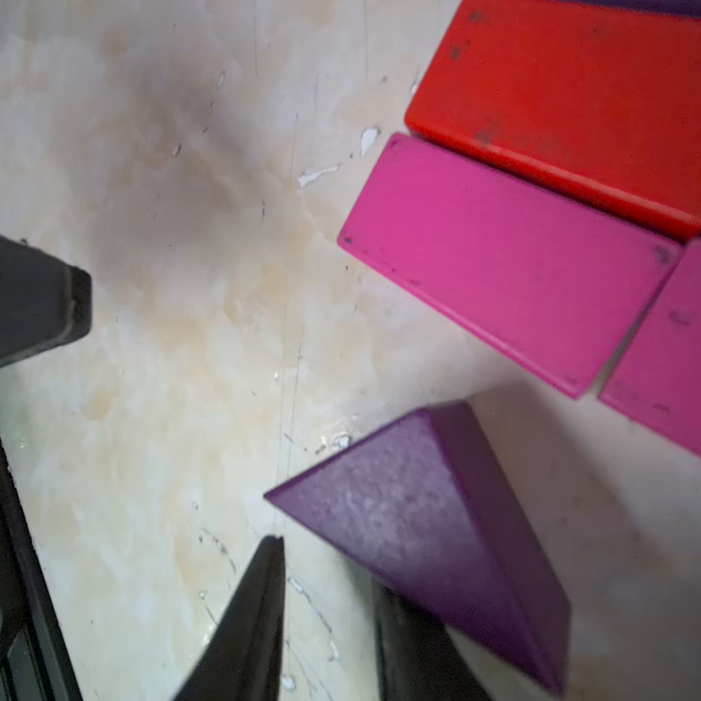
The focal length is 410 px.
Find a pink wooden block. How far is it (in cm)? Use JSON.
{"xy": [543, 275], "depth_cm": 7.6}
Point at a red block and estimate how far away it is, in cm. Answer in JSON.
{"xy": [628, 106], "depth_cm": 7.1}
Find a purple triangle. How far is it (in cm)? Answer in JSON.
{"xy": [410, 500], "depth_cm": 7.0}
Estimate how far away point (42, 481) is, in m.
0.199
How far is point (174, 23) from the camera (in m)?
0.178
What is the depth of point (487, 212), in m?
0.083
